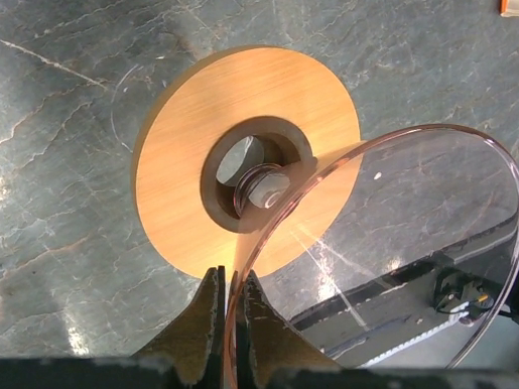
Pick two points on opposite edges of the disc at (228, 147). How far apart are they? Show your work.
Actual size ≈ 11.0 cm
Edge pixels: (144, 230), (317, 61)
Apparent size = sqrt((317 - 144)^2 + (230 - 61)^2) = 242 px
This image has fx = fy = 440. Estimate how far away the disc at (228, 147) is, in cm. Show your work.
Distance from the camera = focal length * actual size / apparent size = 440 * 11.0 / 242 = 20.0 cm
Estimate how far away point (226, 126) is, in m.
0.192
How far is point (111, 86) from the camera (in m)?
0.302
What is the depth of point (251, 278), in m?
0.126
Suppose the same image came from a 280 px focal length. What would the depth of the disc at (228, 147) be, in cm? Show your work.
Distance from the camera = focal length * actual size / apparent size = 280 * 11.0 / 242 = 12.7 cm
